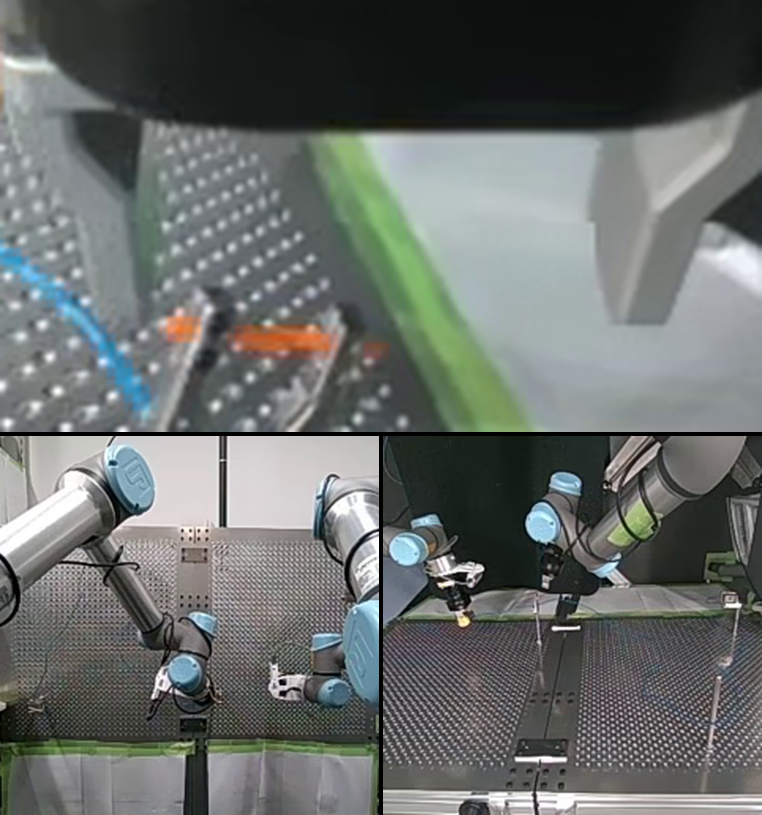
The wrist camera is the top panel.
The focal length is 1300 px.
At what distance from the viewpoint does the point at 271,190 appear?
0.66 m

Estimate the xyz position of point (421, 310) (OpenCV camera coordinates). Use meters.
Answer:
(0.019, 0.044, 0.604)

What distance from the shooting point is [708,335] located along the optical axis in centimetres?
73.2

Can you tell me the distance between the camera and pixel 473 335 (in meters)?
0.60

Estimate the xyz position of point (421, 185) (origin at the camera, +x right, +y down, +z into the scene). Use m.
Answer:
(0.023, -0.017, 0.741)

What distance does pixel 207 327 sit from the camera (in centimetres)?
20.8

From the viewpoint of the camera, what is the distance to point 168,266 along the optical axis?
551 millimetres

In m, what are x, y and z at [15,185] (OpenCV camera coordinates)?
(-0.162, -0.013, 0.566)

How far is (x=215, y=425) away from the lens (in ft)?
1.52

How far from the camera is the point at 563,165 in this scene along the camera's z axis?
2.863ft

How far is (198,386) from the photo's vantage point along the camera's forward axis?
0.21 meters

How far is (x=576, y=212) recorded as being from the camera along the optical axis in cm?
81.0
